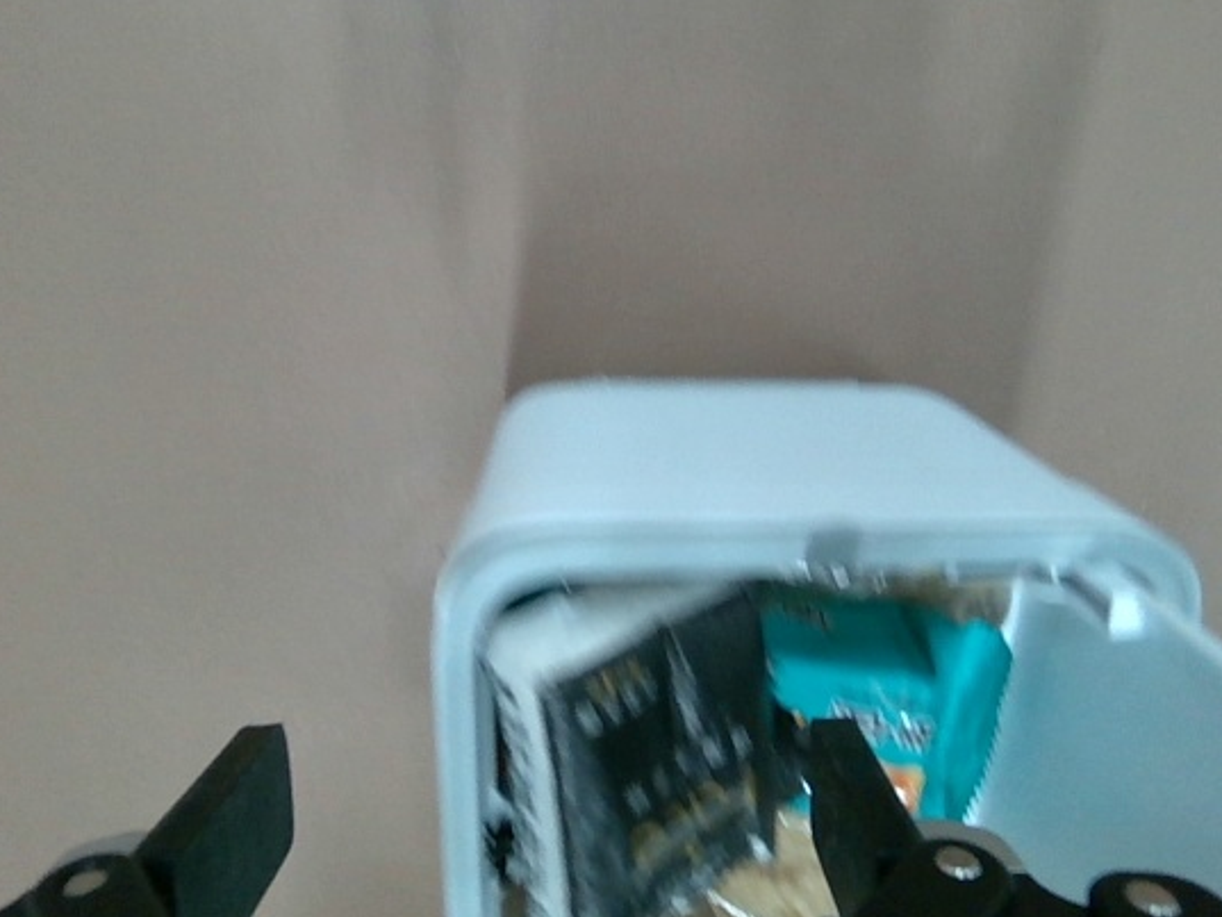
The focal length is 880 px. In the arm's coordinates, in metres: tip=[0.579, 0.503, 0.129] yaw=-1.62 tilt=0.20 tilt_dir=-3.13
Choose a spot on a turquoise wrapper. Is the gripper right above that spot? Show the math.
Turquoise wrapper: pixel (888, 697)
Where the gripper would land: (550, 735)
Offset right in the picture ≈ 0.070 m
Offset up in the picture ≈ -0.008 m, after correcting for the viewing angle (in raw pixels, the point is above the landing spot)
Picture right, in the arm's axes = (cos(yaw), sin(yaw)) = (cos(-1.62), sin(-1.62)) = (-0.049, -0.999)
Picture up, in the arm's axes = (-sin(yaw), cos(yaw)) = (0.999, -0.049)
Move = offset right · picture right + offset up · picture up = 0.070 · (-0.049, -0.999) + (-0.008) · (0.999, -0.049) = (-0.011, -0.070) m
New position = tip + move = (0.579, 0.503) + (-0.011, -0.070) = (0.568, 0.433) m
Length of the move = √((-0.011)² + (-0.070)²) = 0.071 m
Lined up (within 0.02 m)? 0.071 ≥ 0.02, so no
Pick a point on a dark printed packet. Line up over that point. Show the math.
Dark printed packet: pixel (649, 777)
Where the gripper would land: (550, 735)
Offset right in the picture ≈ 0.018 m
Offset up in the picture ≈ -0.009 m
Picture right, in the arm's axes = (cos(yaw), sin(yaw)) = (cos(-1.62), sin(-1.62)) = (-0.049, -0.999)
Picture up, in the arm's axes = (-sin(yaw), cos(yaw)) = (0.999, -0.049)
Move = offset right · picture right + offset up · picture up = 0.018 · (-0.049, -0.999) + (-0.009) · (0.999, -0.049) = (-0.010, -0.018) m
New position = tip + move = (0.579, 0.503) + (-0.010, -0.018) = (0.569, 0.485) m
Length of the move = √((-0.010)² + (-0.018)²) = 0.021 m
Already lined up (within 0.02 m)? 0.021 ≥ 0.02, so no
